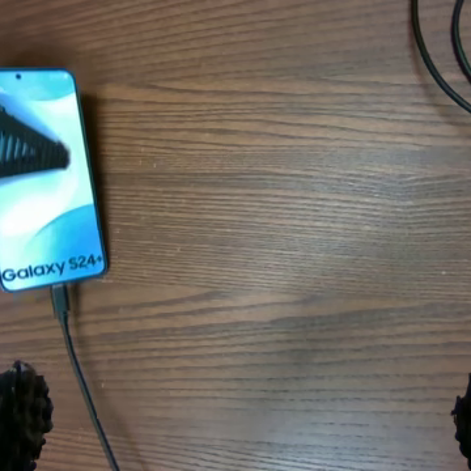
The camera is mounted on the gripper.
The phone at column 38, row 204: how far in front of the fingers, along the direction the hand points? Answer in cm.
Close to 22.4 cm.
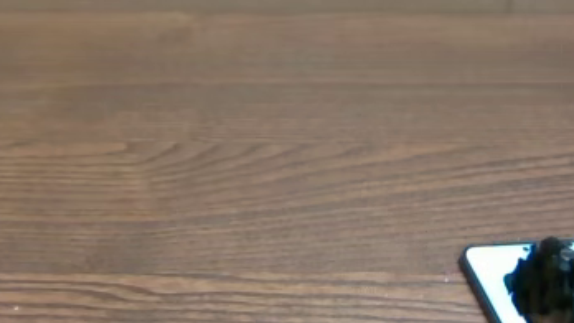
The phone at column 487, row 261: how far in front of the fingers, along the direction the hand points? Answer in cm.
Close to 15.5 cm.
